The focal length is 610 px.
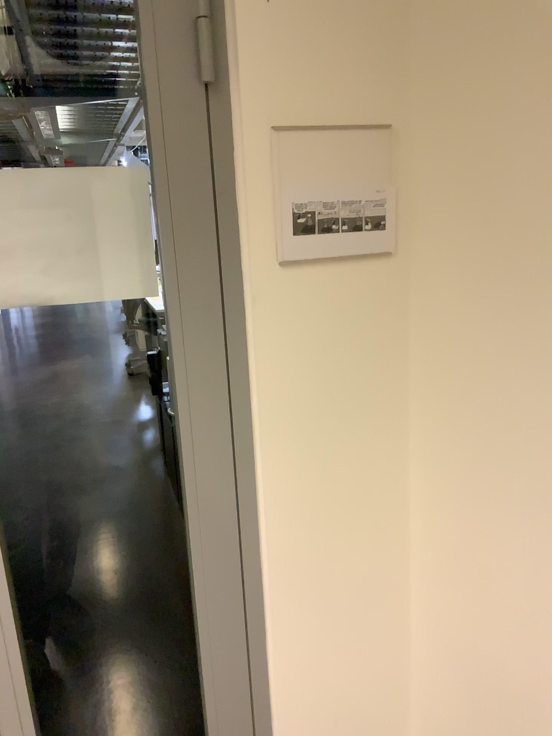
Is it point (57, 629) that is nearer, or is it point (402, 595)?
point (402, 595)

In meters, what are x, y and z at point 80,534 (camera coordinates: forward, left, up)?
(3.10, 0.98, -0.88)

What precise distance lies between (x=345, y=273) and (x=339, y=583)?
608 millimetres

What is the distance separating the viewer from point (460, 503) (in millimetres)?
1042

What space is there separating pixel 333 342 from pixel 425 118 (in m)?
0.40

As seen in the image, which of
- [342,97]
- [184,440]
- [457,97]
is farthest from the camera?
[184,440]

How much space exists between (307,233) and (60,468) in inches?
65.4

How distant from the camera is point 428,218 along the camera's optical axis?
1.03 metres

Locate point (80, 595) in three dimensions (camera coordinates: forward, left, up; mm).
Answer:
(2648, 839, -1016)

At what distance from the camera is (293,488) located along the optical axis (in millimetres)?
1132

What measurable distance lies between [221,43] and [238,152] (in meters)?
0.16

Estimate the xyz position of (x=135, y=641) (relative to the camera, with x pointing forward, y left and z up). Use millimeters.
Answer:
(2352, 536, -1079)

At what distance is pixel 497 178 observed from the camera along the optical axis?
850mm

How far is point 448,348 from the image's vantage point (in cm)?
102

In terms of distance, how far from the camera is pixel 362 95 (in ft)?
3.32

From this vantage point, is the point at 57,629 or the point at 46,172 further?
the point at 57,629

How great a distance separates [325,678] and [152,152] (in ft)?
3.47

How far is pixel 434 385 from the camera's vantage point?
1083mm

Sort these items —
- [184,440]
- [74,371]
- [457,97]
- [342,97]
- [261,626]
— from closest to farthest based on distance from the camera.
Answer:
[457,97] → [342,97] → [184,440] → [261,626] → [74,371]

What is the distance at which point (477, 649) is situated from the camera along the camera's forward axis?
1044 mm

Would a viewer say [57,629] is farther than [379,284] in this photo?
Yes

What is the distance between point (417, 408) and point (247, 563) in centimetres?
44

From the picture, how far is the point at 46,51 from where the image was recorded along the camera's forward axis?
2160 mm
